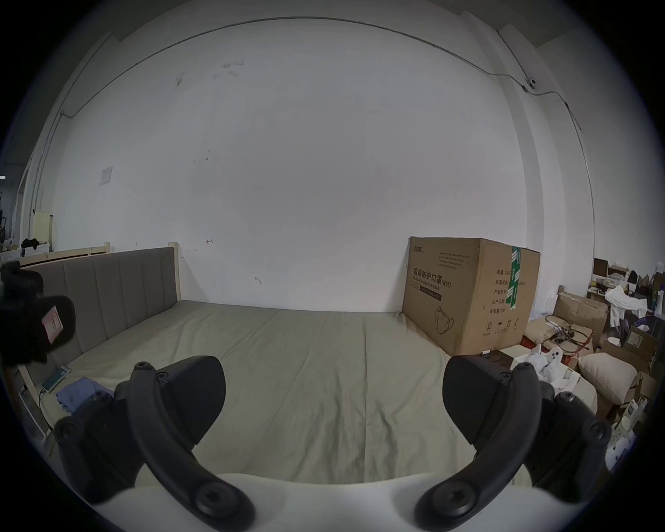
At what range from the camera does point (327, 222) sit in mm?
1116

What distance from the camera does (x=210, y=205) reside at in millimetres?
1028

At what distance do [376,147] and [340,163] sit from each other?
0.878ft

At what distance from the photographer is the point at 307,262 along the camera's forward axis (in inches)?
44.80

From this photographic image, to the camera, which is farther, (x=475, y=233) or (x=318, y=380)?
(x=475, y=233)

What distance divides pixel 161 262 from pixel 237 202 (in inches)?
23.11

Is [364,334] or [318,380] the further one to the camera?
[364,334]

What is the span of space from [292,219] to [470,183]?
4.258 feet

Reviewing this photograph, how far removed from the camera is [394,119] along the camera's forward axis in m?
1.04

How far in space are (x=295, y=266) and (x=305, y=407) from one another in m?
0.81

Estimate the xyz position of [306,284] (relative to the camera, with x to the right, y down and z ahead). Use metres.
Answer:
(-0.155, 0.108, 1.154)

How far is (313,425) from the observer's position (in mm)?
361

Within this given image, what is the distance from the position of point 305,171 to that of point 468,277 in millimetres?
999

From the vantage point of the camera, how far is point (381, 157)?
3.543 ft

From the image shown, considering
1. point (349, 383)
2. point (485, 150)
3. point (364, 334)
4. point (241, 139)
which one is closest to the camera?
point (349, 383)

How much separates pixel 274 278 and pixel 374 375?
0.79 m

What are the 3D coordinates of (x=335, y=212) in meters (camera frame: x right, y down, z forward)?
(0.017, -0.312, 1.112)

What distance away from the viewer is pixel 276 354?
656mm

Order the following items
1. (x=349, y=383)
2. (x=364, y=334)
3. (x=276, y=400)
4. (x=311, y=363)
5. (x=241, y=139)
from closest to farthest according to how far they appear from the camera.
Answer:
(x=276, y=400) < (x=349, y=383) < (x=311, y=363) < (x=364, y=334) < (x=241, y=139)

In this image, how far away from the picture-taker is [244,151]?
3.285ft

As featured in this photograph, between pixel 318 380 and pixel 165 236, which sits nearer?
pixel 318 380

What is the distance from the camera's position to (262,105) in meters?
0.96

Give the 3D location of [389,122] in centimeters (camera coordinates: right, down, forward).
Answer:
(38.0, -95.6, 104.1)
